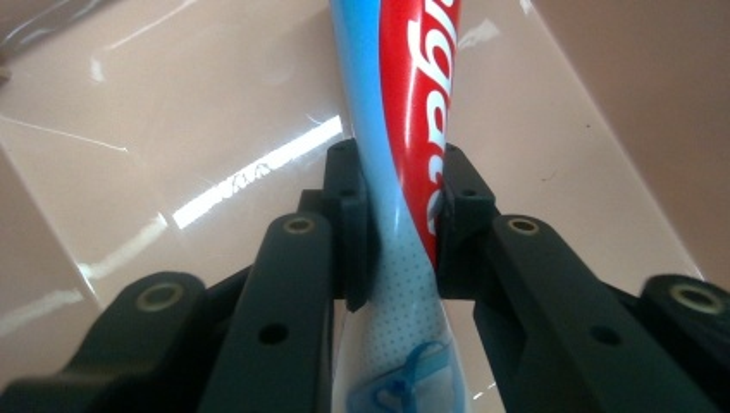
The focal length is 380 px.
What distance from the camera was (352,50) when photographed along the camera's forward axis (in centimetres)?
9.0

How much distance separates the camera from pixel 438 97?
0.295 feet

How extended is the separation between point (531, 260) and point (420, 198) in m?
0.030

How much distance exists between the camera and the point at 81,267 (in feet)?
0.400

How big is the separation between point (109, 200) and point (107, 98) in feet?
0.113

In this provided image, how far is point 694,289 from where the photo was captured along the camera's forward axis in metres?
0.062

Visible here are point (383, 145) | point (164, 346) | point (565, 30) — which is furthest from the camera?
point (565, 30)

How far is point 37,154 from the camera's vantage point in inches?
4.85

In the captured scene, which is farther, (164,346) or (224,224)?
(224,224)

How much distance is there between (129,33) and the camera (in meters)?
0.126

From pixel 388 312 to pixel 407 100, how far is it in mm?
50

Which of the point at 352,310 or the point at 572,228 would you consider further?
the point at 572,228

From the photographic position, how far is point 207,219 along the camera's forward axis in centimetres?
12.6

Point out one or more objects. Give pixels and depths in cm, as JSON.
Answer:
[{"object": "toothpaste", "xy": [405, 172], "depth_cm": 8.9}]

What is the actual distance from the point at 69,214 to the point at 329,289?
0.111 m

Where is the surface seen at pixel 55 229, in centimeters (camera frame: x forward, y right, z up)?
(12.2, -10.2, -0.8)

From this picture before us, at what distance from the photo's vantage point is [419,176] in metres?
0.089

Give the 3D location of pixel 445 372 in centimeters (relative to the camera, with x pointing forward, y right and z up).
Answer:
(8.9, 1.9, -4.0)
